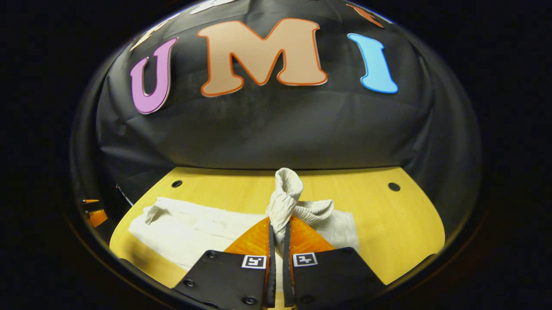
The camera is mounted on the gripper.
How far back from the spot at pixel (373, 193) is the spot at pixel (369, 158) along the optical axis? About 10.1 cm.
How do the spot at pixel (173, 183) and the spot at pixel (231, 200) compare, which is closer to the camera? The spot at pixel (231, 200).
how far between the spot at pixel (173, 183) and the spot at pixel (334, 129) About 85.7 cm.
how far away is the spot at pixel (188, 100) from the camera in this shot About 41.6 cm.
